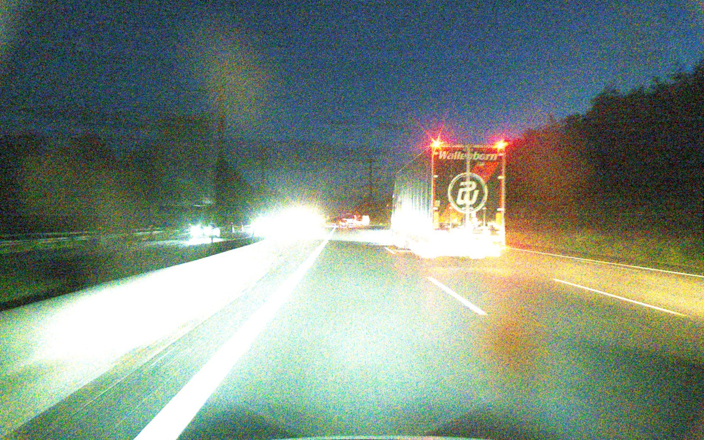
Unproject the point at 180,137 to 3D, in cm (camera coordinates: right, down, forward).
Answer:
(-416, -176, 1389)

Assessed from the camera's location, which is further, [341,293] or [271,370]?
[341,293]

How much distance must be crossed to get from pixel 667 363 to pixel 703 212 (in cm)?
2674

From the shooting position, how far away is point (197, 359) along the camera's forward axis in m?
6.47

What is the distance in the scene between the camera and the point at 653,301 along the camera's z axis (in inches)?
473

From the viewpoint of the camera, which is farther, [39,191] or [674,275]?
[39,191]

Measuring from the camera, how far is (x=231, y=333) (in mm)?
8018

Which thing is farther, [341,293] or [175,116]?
[175,116]

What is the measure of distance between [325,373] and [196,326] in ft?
10.6

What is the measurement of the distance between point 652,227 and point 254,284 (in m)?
21.4

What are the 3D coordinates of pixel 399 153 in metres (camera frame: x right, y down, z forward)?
(1.36, -1.95, 19.21)

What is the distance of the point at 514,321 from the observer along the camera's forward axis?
367 inches

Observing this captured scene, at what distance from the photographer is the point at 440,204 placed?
19149 mm

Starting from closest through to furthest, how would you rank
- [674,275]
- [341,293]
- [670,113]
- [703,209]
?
[341,293] → [674,275] → [703,209] → [670,113]

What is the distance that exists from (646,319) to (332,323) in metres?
5.21

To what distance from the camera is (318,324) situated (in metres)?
8.82

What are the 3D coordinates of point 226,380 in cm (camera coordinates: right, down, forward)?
(-126, 150, 568)

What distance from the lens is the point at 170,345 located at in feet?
23.6

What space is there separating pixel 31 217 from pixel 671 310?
159ft

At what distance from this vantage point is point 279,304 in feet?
35.6

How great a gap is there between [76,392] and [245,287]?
8468 mm

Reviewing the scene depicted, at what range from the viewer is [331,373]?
598 centimetres

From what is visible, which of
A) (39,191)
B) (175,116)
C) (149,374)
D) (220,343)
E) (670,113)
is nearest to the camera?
(149,374)
